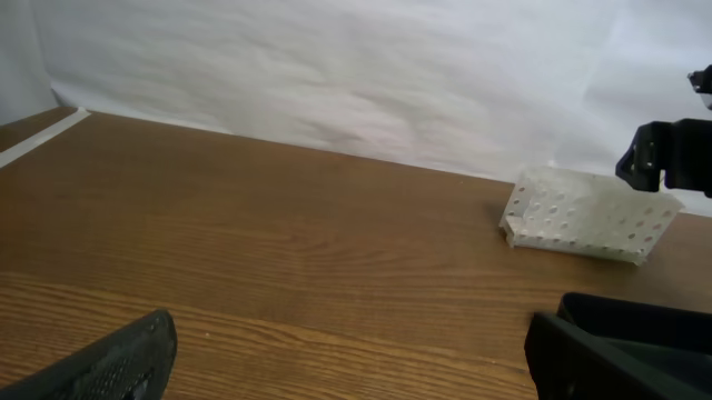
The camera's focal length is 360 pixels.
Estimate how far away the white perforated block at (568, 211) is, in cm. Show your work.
Physical size ≈ 19.3 cm
Edges: (507, 203), (668, 226)
Apparent size = √((668 − 507)² + (226 − 203)²) = 163 px
Distance = focal length × physical size / apparent size = 360 × 19.3 / 163 = 42.6 cm
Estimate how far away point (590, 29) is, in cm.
51.2
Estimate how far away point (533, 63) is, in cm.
54.0
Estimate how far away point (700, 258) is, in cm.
50.1
